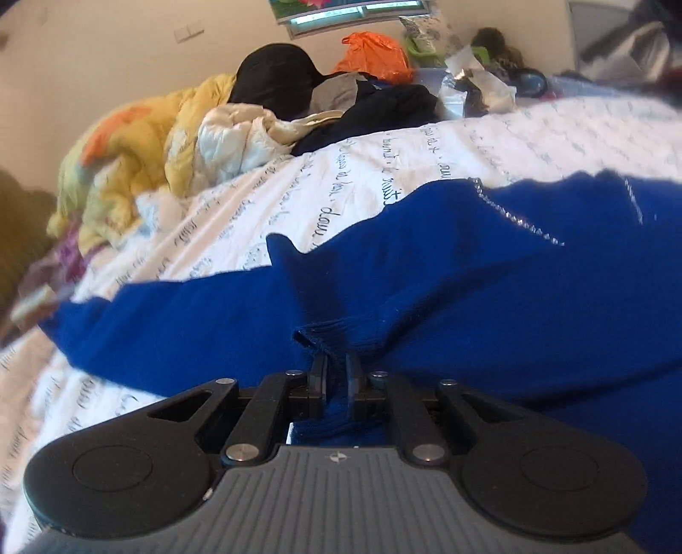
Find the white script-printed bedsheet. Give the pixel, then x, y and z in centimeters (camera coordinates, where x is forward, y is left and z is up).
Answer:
(341, 179), at (37.8, -0.4, 12.9)

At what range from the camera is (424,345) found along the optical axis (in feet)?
0.52

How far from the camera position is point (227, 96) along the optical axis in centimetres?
63.2

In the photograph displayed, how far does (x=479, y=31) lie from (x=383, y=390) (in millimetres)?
2894

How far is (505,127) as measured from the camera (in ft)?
1.26

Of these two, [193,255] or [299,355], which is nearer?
[299,355]

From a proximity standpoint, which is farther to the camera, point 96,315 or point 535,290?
point 96,315

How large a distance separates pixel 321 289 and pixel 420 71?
49.12 inches

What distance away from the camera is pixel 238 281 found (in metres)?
0.26

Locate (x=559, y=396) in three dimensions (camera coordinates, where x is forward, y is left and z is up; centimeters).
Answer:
(11.4, -10.3, -5.2)

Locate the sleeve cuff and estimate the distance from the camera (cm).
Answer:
(341,336), 17.0 cm

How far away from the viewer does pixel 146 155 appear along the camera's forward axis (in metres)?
0.56

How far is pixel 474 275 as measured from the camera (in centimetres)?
17.7

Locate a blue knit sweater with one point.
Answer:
(469,298)

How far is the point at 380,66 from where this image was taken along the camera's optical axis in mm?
1052

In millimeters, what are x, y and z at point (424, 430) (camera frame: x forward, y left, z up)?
(68, -21, -35)

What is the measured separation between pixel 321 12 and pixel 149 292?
6.954ft

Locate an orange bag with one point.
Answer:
(375, 56)

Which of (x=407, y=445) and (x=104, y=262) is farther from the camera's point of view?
(x=104, y=262)

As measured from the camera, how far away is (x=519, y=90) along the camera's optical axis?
60.9cm

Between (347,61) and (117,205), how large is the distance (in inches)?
41.38
